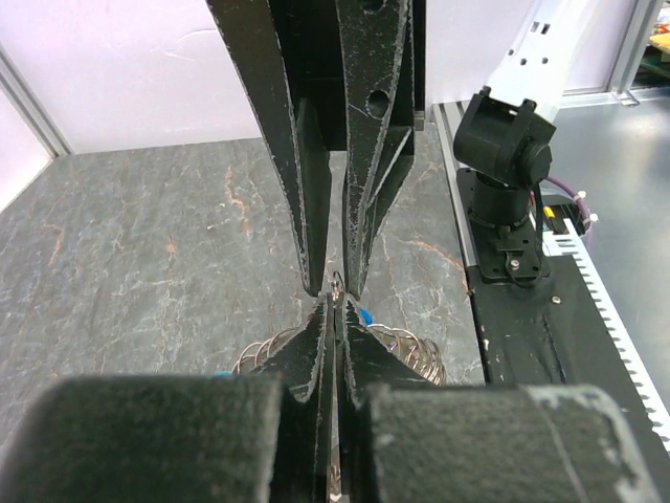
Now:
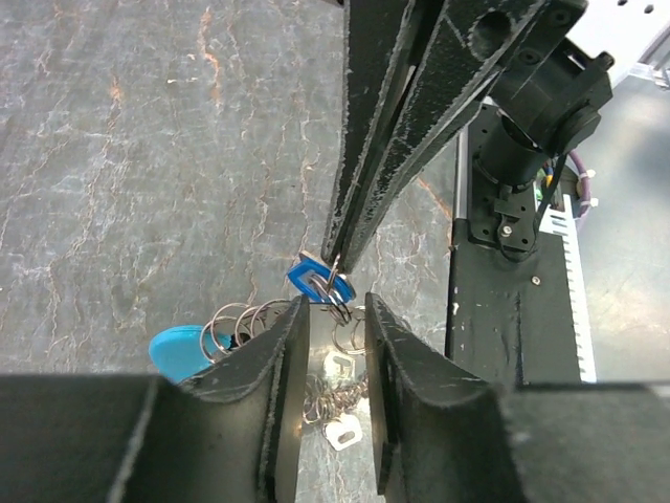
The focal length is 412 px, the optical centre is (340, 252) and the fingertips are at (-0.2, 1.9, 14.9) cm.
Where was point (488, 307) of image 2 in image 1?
[517, 336]
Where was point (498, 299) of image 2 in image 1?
[525, 326]
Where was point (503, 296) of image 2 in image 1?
[529, 322]
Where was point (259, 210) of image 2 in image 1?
[294, 305]
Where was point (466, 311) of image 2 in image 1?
[497, 345]
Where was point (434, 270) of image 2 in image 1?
[458, 316]
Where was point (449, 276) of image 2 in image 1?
[473, 317]
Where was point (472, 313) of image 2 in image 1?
[504, 345]
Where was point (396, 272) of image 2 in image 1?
[423, 327]
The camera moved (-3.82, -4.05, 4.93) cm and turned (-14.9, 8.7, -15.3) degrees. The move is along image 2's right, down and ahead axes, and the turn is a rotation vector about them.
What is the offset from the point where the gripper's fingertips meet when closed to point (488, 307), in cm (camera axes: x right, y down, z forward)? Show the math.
Same point in image 1: (517, 336)
Lens distortion: small
Corrected for the turn = (517, 336) rotated by (14.9, -8.7, 15.3) degrees = (431, 260)
Disparity in x = 431 - 488 = -57 px
Pixels from centre = 431 - 340 = 91 px
Depth = (focal length * move right - pixels from centre * move ahead) / disparity = (412 * (-3.82) - 91 * 4.93) / (-57) = (-1573.84 - 448.63) / (-57) = -2022.47 / (-57) = 35.5 cm
Right of the camera = (x - centre x) * depth / focal length = (488 - 340) * 35.5 / 412 = 12.8 cm
Down from the camera = (y - centre y) * depth / focal length = (307 - 252) * 35.5 / 412 = 4.7 cm
From the fingertips = (right, down, depth) - fingertips = (12.8, 4.7, 35.5) - (-0.2, 1.9, 14.9) = (13.0, 2.8, 20.6) cm
Between the fingers? no
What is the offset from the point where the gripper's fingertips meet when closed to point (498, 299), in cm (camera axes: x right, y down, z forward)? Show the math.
Same point in image 1: (525, 326)
Lens distortion: small
Corrected for the turn = (525, 326) rotated by (14.9, -8.7, 15.3) degrees = (441, 253)
Disparity in x = 441 - 498 = -57 px
Pixels from centre = 441 - 340 = 101 px
Depth = (focal length * move right - pixels from centre * move ahead) / disparity = (412 * (-3.82) - 101 * 4.93) / (-57) = (-1573.84 - 497.93) / (-57) = -2071.77 / (-57) = 36.3 cm
Right of the camera = (x - centre x) * depth / focal length = (498 - 340) * 36.3 / 412 = 13.9 cm
Down from the camera = (y - centre y) * depth / focal length = (299 - 252) * 36.3 / 412 = 4.1 cm
From the fingertips = (right, down, depth) - fingertips = (13.9, 4.1, 36.3) - (-0.2, 1.9, 14.9) = (14.1, 2.2, 21.4) cm
Between the fingers? no
